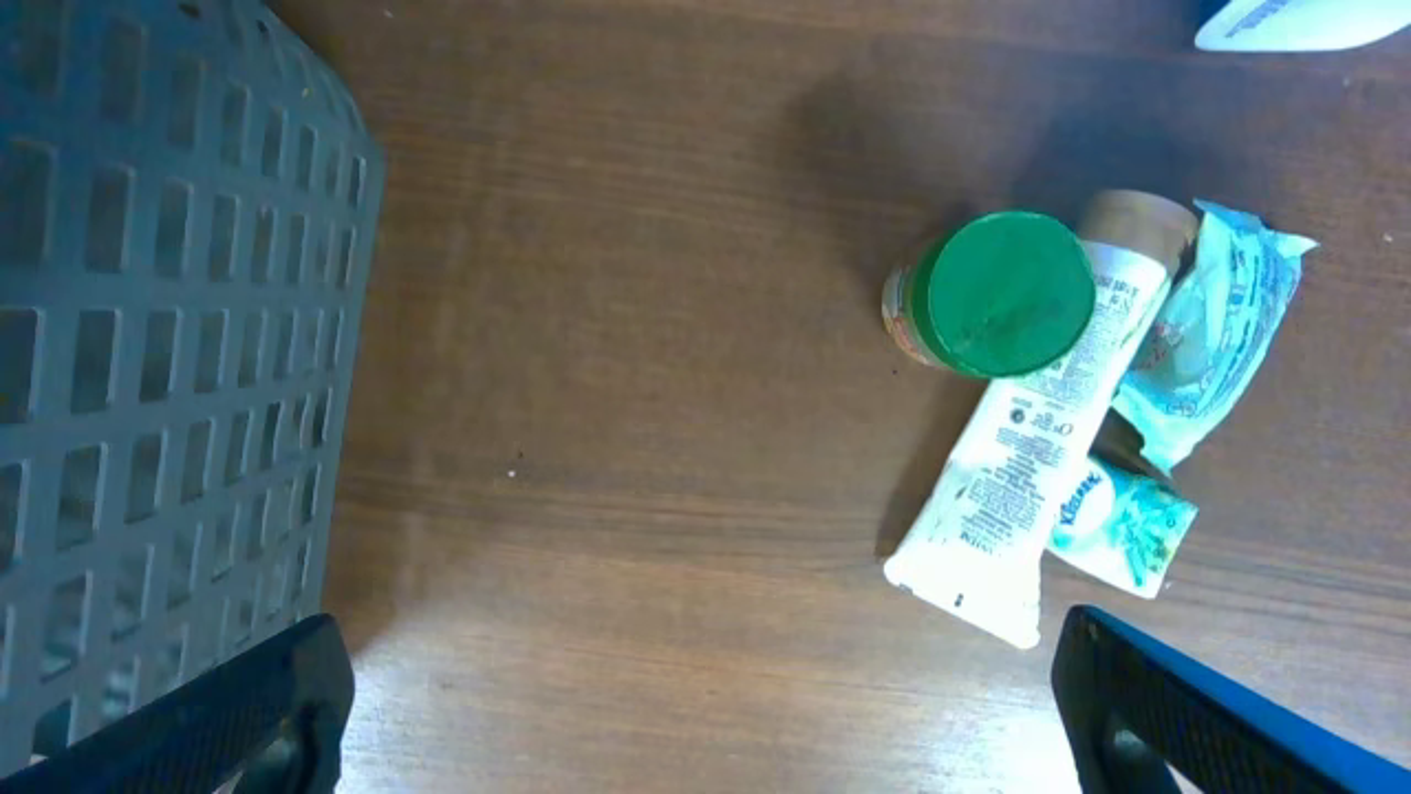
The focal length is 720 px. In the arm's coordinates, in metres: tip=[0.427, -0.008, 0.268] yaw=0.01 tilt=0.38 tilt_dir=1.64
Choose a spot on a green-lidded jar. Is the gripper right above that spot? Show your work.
Green-lidded jar: pixel (986, 301)
Going straight down, the gripper lands at: (720, 425)
Gap right in the picture ≈ 0.104 m
Gap up in the picture ≈ 0.059 m
Picture right, in the arm's axes = (cos(yaw), sin(yaw)) = (cos(0.01), sin(0.01)) = (1.000, 0.010)
Picture up, in the arm's axes = (-sin(yaw), cos(yaw)) = (-0.010, 1.000)
Move = gap right · picture right + gap up · picture up = 0.104 · (1.000, 0.010) + 0.059 · (-0.010, 1.000) = (0.103, 0.060) m
New position = tip + move = (0.427, -0.008) + (0.103, 0.060) = (0.530, 0.052) m
Length of the move = √(0.103² + 0.060²) = 0.119 m
Lined up (within 0.02 m)? 0.119 ≥ 0.02, so no
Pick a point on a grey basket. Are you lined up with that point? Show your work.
Grey basket: pixel (192, 157)
Going straight down, the gripper lands at: (720, 425)
Gap right in the picture ≈ -0.150 m
Gap up in the picture ≈ 0.093 m
Picture right, in the arm's axes = (cos(yaw), sin(yaw)) = (cos(0.01), sin(0.01)) = (1.000, 0.010)
Picture up, in the arm's axes = (-sin(yaw), cos(yaw)) = (-0.010, 1.000)
Move = gap right · picture right + gap up · picture up = -0.150 · (1.000, 0.010) + 0.093 · (-0.010, 1.000) = (-0.151, 0.091) m
New position = tip + move = (0.427, -0.008) + (-0.151, 0.091) = (0.276, 0.083) m
Length of the move = √((-0.151)² + 0.091²) = 0.176 m
Lined up (within 0.02 m)? 0.176 ≥ 0.02, so no
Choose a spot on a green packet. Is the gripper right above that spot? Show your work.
Green packet: pixel (1125, 517)
Going straight down, the gripper lands at: (720, 425)
Gap right in the picture ≈ 0.194 m
Gap up in the picture ≈ -0.038 m
Picture right, in the arm's axes = (cos(yaw), sin(yaw)) = (cos(0.01), sin(0.01)) = (1.000, 0.010)
Picture up, in the arm's axes = (-sin(yaw), cos(yaw)) = (-0.010, 1.000)
Move = gap right · picture right + gap up · picture up = 0.194 · (1.000, 0.010) + (-0.038) · (-0.010, 1.000) = (0.194, -0.036) m
New position = tip + move = (0.427, -0.008) + (0.194, -0.036) = (0.621, -0.044) m
Length of the move = √(0.194² + (-0.036)²) = 0.197 m
Lined up (within 0.02 m)? 0.197 ≥ 0.02, so no
